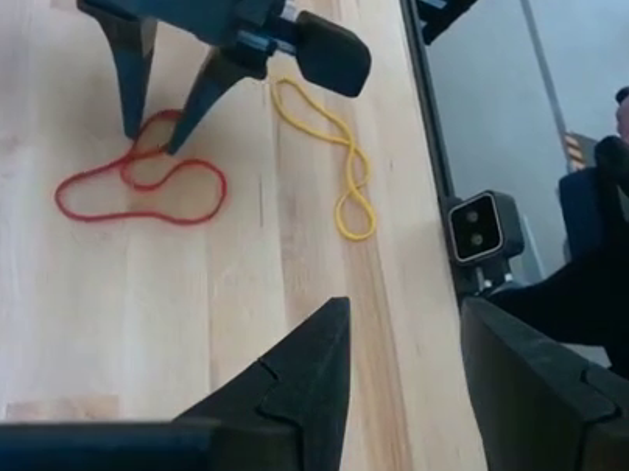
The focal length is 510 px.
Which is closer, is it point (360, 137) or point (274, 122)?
point (274, 122)

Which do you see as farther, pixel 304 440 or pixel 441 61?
pixel 441 61

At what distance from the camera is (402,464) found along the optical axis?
304 mm

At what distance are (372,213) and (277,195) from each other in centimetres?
7.4

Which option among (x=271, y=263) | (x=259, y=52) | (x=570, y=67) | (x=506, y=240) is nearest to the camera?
(x=259, y=52)

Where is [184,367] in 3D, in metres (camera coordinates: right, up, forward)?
(-0.066, -0.068, 0.265)

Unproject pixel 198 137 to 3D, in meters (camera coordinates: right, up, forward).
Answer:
(-0.070, 0.060, 0.315)

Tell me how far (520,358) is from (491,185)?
5.999ft

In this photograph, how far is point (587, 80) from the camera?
248.7cm

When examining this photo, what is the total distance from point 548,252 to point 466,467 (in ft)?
5.531

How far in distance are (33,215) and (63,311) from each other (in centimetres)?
5.0

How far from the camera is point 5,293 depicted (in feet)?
0.788

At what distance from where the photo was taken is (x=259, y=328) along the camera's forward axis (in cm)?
29.1

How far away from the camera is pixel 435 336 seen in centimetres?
35.0

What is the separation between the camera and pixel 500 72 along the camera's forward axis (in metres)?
2.086

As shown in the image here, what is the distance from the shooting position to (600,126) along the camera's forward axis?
2373mm

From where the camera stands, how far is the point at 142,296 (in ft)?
0.877

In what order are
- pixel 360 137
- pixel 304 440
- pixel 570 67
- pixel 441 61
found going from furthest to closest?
pixel 570 67 > pixel 441 61 > pixel 360 137 > pixel 304 440

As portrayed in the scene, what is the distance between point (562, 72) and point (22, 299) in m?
2.668

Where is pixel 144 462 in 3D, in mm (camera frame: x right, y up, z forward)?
(-12, -16, 36)

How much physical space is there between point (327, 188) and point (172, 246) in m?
0.115

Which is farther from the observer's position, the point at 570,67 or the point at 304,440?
the point at 570,67

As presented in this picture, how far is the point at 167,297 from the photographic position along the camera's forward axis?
0.896ft
